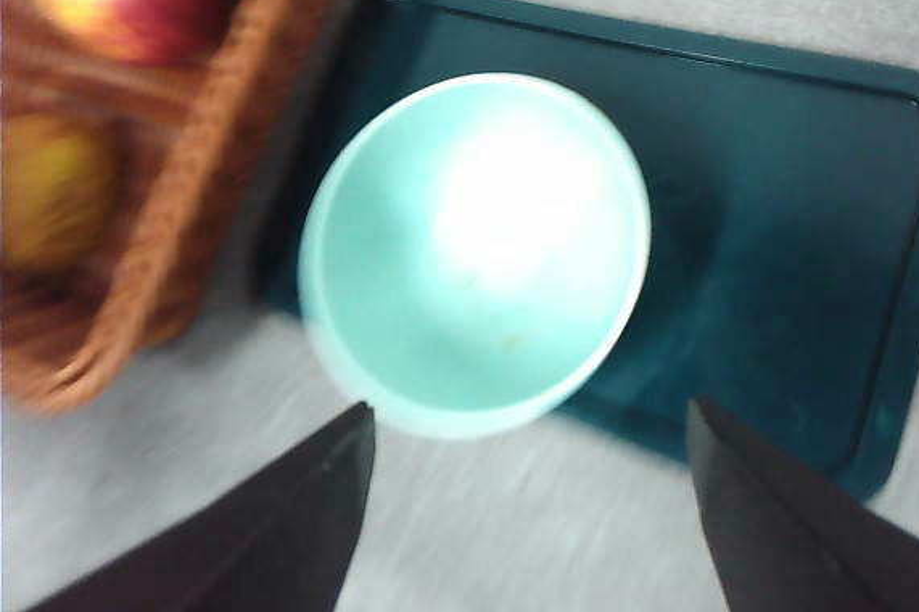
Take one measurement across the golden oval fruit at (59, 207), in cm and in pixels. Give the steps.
Actual size: about 6.7 cm
Edges: (58, 270), (61, 118)
Apparent size = sqrt((61 - 58)^2 + (270 - 118)^2) = 152 px
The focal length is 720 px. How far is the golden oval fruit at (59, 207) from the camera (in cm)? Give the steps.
Distance from the camera = focal length * actual size / apparent size = 720 * 6.7 / 152 = 31.7 cm
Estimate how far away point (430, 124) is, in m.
0.28
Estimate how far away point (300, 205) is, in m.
0.33
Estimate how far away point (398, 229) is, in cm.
29.1
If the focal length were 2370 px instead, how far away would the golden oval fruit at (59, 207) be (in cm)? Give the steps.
Distance from the camera = focal length * actual size / apparent size = 2370 * 6.7 / 152 = 104.5 cm
